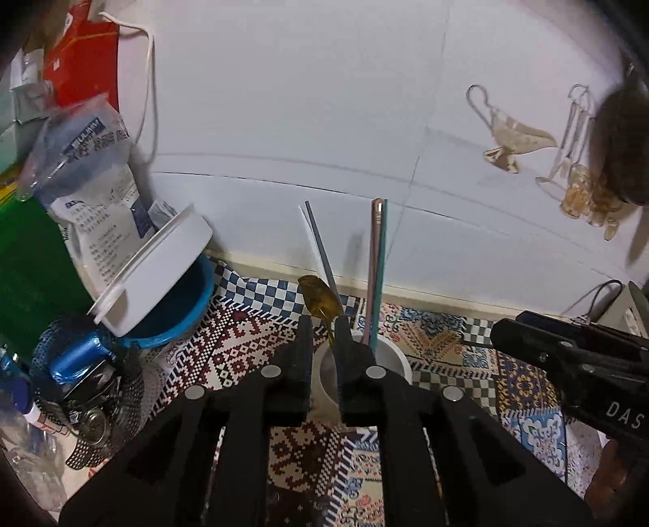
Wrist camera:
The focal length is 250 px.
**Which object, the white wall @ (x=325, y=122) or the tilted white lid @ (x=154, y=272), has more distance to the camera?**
The white wall.

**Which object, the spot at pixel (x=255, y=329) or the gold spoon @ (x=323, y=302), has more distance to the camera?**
The spot at pixel (x=255, y=329).

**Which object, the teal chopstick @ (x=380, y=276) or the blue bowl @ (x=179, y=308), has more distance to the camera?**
The blue bowl.

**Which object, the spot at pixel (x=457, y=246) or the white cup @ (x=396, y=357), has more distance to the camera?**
The spot at pixel (x=457, y=246).

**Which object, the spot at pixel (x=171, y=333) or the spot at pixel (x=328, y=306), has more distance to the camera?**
The spot at pixel (x=171, y=333).

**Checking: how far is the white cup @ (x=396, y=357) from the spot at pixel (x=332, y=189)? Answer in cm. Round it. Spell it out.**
Nineteen centimetres.

